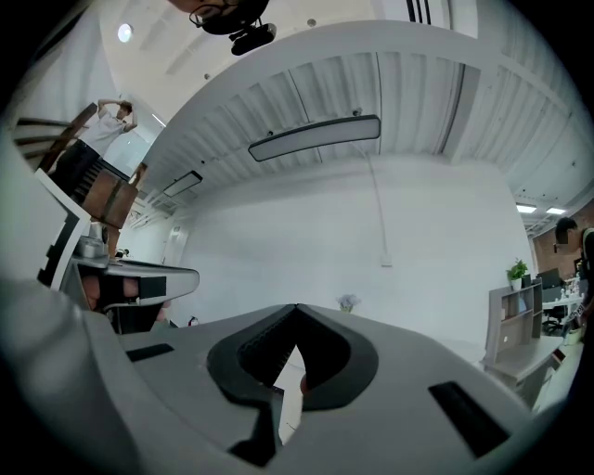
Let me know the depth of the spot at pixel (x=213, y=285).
Roughly 159 cm from the viewpoint.

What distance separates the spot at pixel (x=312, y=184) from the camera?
Depth: 160 cm.

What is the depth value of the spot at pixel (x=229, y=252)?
Depth: 168 cm.

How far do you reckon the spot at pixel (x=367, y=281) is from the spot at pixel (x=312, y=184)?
Just about 120 cm.

